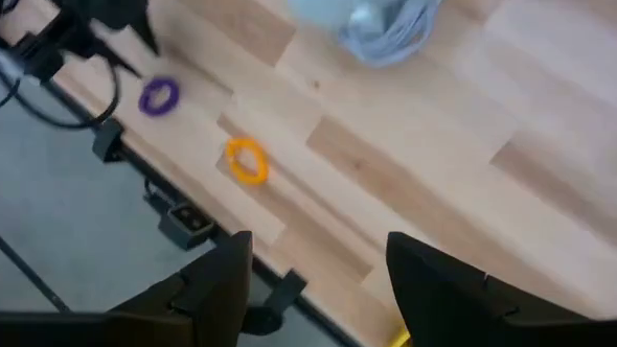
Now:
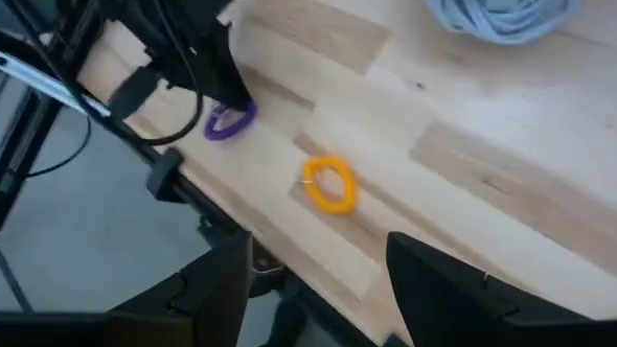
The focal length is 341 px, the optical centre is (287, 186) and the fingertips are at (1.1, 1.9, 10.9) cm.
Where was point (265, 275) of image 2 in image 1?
[198, 233]
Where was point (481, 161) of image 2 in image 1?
[354, 151]
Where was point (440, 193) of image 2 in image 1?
[326, 174]
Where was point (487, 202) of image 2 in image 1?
[357, 182]
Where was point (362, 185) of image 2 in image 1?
[271, 164]
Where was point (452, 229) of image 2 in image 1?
[334, 201]
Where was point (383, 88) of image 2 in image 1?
[288, 82]
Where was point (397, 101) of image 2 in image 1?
[298, 96]
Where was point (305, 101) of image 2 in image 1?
[225, 88]
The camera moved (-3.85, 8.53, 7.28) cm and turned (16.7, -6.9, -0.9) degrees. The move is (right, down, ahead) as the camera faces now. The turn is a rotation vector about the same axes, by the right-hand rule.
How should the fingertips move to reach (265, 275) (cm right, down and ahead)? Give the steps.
Match in image 1: (198, 233)
Lens distortion: small
Corrected for the turn = (198, 233) rotated by (-16.7, 6.9, 0.9) degrees = (234, 338)
Shift in y = 338 - 275 = 63 px
Pixels from centre = 338 - 186 = 152 px
Depth = (focal length · move down - pixels from centre · move ahead) / shift = (341 · 8.53 - 152 · 7.28) / 63 = (2908.73 - 1106.56) / 63 = 1802.17 / 63 = 28.6 cm
Right of the camera = (x - centre x) · depth / focal length = (265 - 287) · 28.6 / 341 = -1.8 cm
Down from the camera = (y - centre y) · depth / focal length = (275 - 186) · 28.6 / 341 = 7.5 cm
From the fingertips = (right, down, depth) - fingertips = (-1.8, 7.5, 28.6) - (1.1, 1.9, 10.9) = (-2.9, 5.6, 17.7) cm
Between the fingers? no
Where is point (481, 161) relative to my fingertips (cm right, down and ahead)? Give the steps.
Match in image 1: (354, 151)
Lens distortion: small
Corrected for the turn = (354, 151) rotated by (-16.7, 6.9, 0.9) degrees = (399, 253)
Shift in y = 253 - 161 = 92 px
Pixels from centre = 253 - 186 = 67 px
Depth = (focal length · move down - pixels from centre · move ahead) / shift = (341 · 8.53 - 67 · 7.28) / 92 = (2908.73 - 487.76) / 92 = 2420.97 / 92 = 26.3 cm
Right of the camera ≈ 15.1 cm
Down from the camera ≈ -2.0 cm
From the fingertips = (right, down, depth) - fingertips = (15.1, -2.0, 26.3) - (1.1, 1.9, 10.9) = (14.0, -3.9, 15.4) cm
Between the fingers? no
